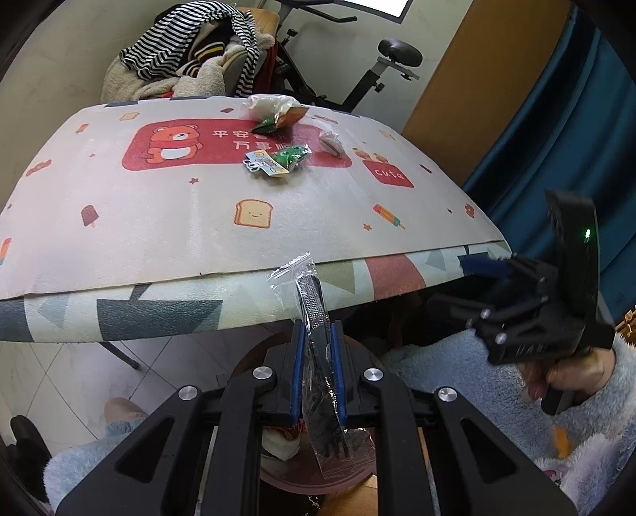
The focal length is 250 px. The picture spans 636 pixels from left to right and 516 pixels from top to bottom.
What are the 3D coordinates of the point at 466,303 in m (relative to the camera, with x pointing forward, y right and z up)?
(0.151, 0.109, -0.029)

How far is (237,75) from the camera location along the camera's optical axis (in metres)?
0.58

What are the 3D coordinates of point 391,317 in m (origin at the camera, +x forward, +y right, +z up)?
(0.858, 0.276, -0.196)

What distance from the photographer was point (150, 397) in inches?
18.09

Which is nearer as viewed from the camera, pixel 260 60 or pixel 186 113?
pixel 186 113

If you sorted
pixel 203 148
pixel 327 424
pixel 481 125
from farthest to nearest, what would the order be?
pixel 481 125 > pixel 203 148 > pixel 327 424

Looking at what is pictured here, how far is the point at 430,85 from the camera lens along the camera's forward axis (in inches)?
22.04

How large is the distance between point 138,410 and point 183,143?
0.61m

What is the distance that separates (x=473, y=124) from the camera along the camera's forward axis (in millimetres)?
576

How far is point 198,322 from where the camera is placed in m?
0.18

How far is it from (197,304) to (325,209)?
0.617 ft

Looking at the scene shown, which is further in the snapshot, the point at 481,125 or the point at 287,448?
the point at 481,125

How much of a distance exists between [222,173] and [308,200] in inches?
4.67

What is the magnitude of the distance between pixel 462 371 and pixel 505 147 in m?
0.71

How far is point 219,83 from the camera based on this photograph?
53.1 centimetres

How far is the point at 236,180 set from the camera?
28.4 cm

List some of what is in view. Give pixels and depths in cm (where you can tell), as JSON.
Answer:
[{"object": "green wrapper", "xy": [294, 155], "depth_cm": 31.7}, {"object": "blue-yellow wrapper", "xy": [260, 161], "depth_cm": 31.0}, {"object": "exercise bike", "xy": [381, 67], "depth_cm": 79.0}, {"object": "small clear wrapper", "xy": [330, 142]}, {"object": "orange-and-green packet", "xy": [289, 118], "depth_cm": 34.9}, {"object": "clear sleeve", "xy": [313, 317]}]

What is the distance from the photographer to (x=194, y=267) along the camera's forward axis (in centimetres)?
19.8
